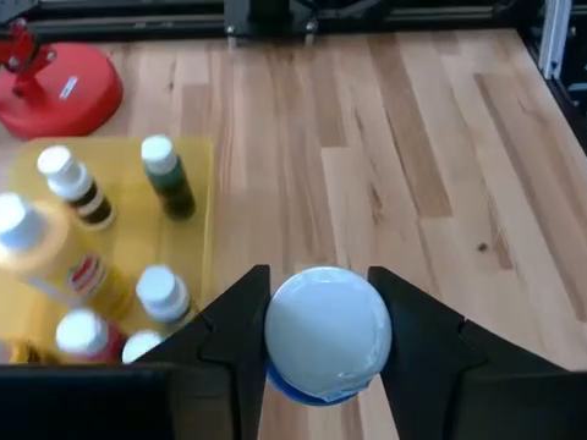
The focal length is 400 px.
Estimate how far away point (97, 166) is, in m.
0.408
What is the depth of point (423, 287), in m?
0.387
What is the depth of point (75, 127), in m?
0.454
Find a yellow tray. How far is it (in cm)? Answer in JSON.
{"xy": [144, 240], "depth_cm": 40.6}
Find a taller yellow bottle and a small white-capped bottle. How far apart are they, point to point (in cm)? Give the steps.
Taller yellow bottle: pixel (39, 249), depth ~ 24.6 cm
Small white-capped bottle: pixel (69, 179), depth ~ 33.6 cm
Offset across the image ~ 6.3 cm
Depth offset = 33.6 - 24.6 = 9.0 cm
Straight-line distance = sqrt(offset across the image**2 + depth offset**2) = sqrt(6.3**2 + 9.0**2) = 11.0 cm
